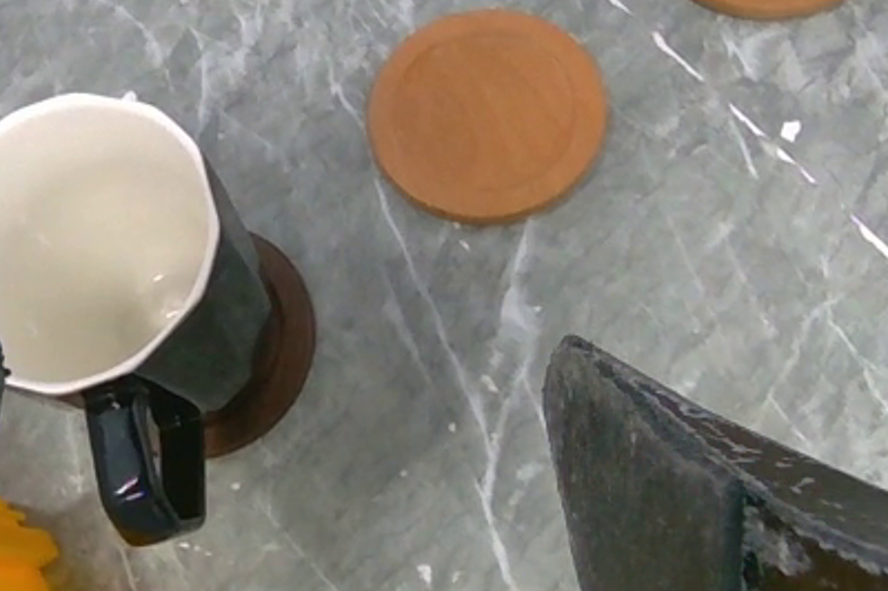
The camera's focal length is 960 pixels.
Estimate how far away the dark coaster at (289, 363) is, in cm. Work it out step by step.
Actual size ~ 7.1 cm
Opposite edges: (244, 447), (292, 260)
Apparent size = sqrt((292 - 244)**2 + (447 - 260)**2) = 193 px
Depth = focal length * actual size / apparent size = 960 * 7.1 / 193 = 35.3 cm
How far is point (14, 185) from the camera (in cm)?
27.4
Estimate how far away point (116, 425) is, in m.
0.242
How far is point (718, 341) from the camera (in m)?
0.325
